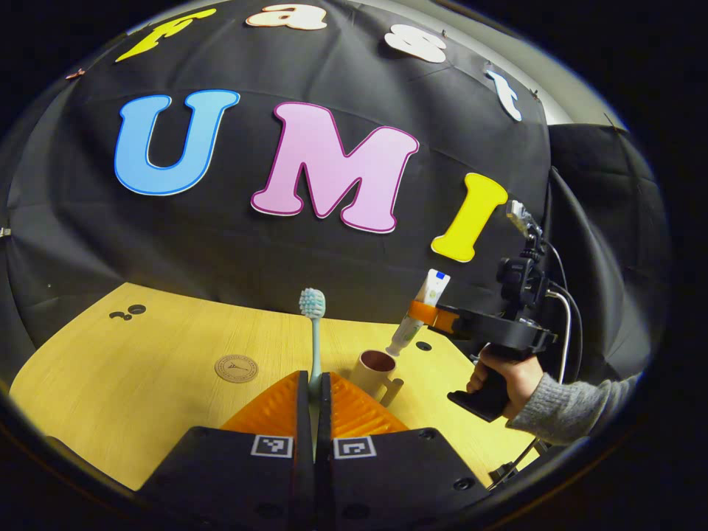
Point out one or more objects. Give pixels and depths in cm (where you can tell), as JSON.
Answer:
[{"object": "empty cup", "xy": [374, 371]}, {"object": "round coaster", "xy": [236, 369], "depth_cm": 40.1}, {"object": "upright toothbrush", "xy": [313, 304], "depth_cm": 15.1}, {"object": "toothpaste tube", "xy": [417, 324]}, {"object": "wooden desktop", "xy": [141, 383], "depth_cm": 24.0}]

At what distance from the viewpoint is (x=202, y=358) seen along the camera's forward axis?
0.390 m

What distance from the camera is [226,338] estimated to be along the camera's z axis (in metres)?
0.486

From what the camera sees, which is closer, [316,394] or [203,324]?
[316,394]

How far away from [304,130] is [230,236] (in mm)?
333

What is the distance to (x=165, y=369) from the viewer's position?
31.0cm

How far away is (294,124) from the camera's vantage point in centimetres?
42.0

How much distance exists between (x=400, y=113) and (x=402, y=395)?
0.750 meters

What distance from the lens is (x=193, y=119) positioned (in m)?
0.334

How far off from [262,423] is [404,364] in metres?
0.578

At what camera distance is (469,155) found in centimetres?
55.7

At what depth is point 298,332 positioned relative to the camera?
0.622 metres

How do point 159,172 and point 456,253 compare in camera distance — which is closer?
point 159,172

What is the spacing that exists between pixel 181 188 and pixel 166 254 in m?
0.224

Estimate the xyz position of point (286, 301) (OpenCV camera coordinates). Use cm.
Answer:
(-19.6, 12.0, 66.2)

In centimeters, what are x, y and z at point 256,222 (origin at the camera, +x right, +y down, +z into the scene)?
(-22.4, -11.6, 50.5)

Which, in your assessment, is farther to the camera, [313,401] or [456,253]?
[456,253]

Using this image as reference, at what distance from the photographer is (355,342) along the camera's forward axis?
0.626 m
